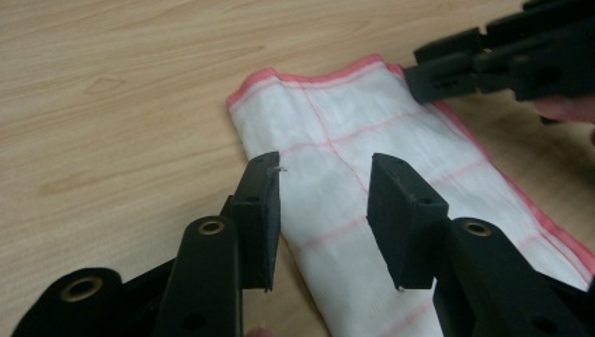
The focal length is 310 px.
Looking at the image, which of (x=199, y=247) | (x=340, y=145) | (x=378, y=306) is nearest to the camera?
(x=199, y=247)

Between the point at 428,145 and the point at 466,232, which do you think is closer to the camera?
the point at 466,232

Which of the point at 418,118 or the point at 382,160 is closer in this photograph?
the point at 382,160

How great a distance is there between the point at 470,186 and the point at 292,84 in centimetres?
11.8

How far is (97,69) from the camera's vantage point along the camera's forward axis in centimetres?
17.9

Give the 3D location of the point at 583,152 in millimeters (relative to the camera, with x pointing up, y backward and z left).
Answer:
(11, -207, -195)

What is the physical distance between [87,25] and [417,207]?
23.2cm

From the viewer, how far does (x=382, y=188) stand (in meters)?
0.092

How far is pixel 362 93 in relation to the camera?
19.1cm

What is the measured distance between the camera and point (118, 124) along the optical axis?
16.1 cm

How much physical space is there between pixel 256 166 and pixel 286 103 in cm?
8.2

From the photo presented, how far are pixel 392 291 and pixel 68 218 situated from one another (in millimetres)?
145

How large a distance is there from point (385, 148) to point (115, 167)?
0.142m

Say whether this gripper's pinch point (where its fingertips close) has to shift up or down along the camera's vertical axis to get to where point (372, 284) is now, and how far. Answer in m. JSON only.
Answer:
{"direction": "down", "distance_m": 0.044}

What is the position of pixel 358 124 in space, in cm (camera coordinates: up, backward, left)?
(2.6, -17.9, -3.6)

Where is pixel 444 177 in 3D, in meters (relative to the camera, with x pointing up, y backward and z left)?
(-0.005, -0.173, -0.084)

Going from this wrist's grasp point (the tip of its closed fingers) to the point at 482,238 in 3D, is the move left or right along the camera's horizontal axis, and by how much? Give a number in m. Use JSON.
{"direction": "right", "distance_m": 0.031}

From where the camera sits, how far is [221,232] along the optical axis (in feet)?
0.226

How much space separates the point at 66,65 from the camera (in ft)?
0.581

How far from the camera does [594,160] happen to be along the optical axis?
20.4cm

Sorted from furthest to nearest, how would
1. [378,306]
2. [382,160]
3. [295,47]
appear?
[295,47] → [378,306] → [382,160]

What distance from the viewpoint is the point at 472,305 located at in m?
0.056

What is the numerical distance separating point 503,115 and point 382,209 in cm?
17.9

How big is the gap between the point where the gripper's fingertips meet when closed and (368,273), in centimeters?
5.1

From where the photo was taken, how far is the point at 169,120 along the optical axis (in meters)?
0.167

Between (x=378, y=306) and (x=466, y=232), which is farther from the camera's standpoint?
(x=378, y=306)

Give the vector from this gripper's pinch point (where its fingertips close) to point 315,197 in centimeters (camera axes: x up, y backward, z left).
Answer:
(-0.7, -3.9, 0.1)
